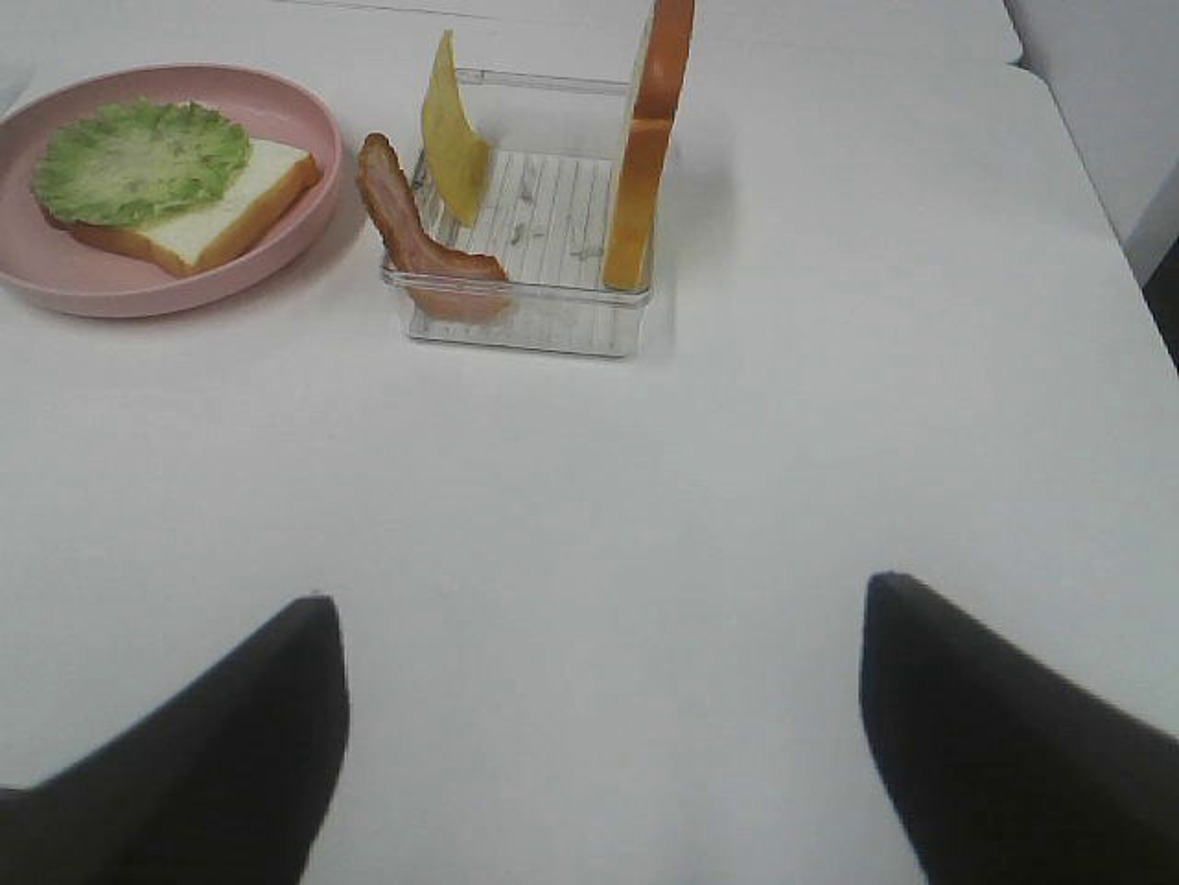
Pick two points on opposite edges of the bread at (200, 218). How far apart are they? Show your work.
Actual span ≈ 11.3 cm
Endpoints: (126, 253), (316, 164)
Span in pixels = √((316 - 126)² + (253 - 164)²) = 210 px
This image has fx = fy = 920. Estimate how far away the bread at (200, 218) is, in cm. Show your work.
Distance = focal length × actual span / span in pixels = 920 × 11.3 / 210 = 49.5 cm
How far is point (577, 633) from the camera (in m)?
0.37
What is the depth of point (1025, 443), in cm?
44.5
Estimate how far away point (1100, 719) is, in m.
0.08
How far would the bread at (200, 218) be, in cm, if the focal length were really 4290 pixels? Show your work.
Distance = focal length × actual span / span in pixels = 4290 × 11.3 / 210 = 230.8 cm
